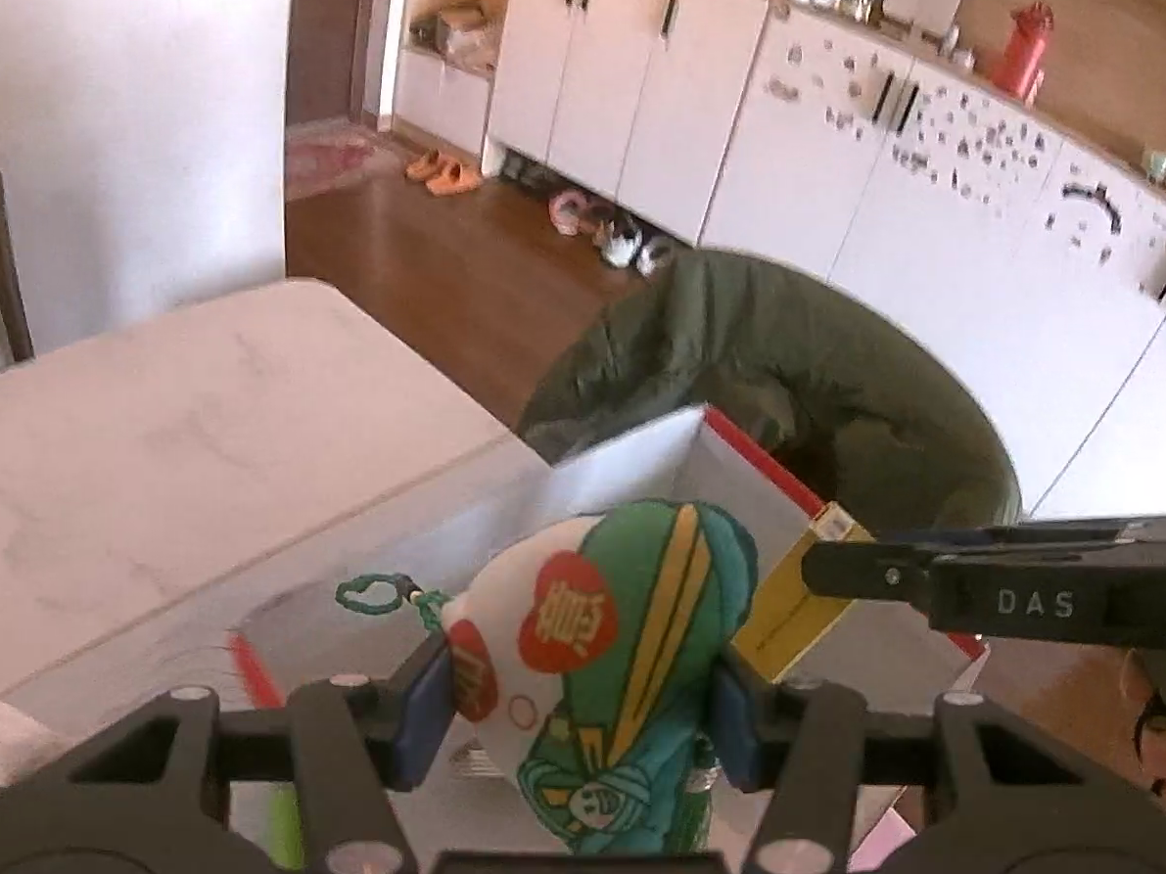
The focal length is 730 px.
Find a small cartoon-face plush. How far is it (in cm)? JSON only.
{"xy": [589, 632], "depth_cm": 12.0}
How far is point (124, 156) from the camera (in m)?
0.96
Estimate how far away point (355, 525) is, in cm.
43.3
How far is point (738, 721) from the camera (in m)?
0.10
